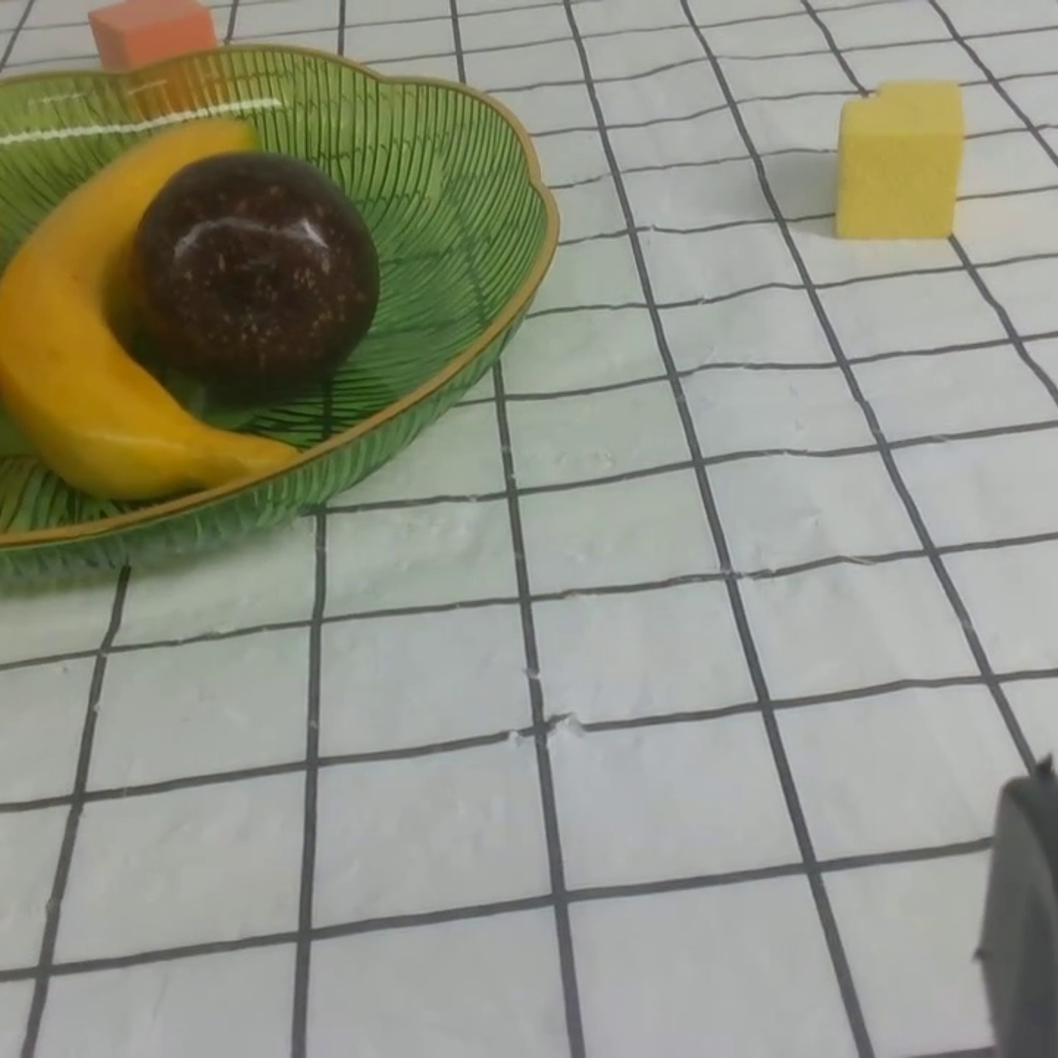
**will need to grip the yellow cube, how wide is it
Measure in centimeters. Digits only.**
3.5

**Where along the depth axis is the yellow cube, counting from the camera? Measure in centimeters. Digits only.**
39.1

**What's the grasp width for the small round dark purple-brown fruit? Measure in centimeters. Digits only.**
6.2

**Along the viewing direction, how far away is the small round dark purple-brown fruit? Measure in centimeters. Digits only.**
33.1

